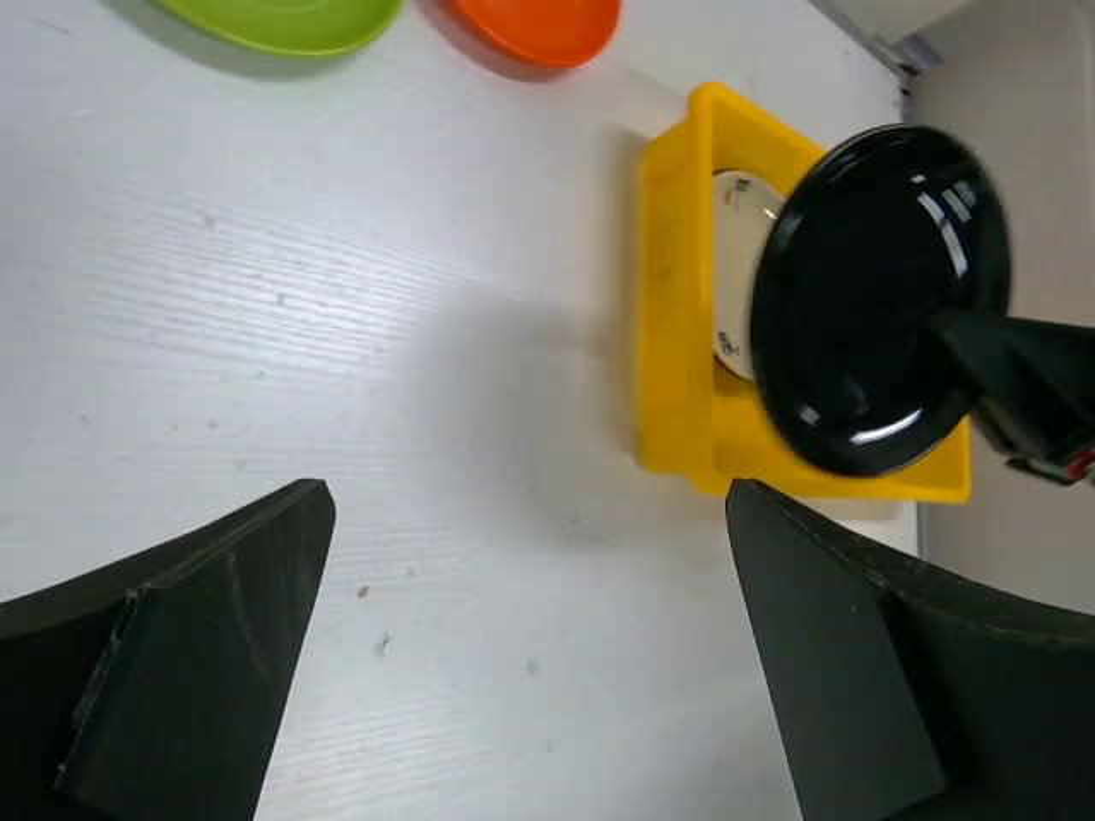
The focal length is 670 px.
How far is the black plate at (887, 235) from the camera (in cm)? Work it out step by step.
True span ~ 15.1 cm
Edges: (819, 466), (937, 132)
Span in the image = sqrt((937 - 819)**2 + (466 - 132)**2) = 354 px
Depth = focal length * true span / span in the image = 670 * 15.1 / 354 = 28.6 cm
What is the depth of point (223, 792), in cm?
10.3
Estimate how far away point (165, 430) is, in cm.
25.9
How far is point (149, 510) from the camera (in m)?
0.254
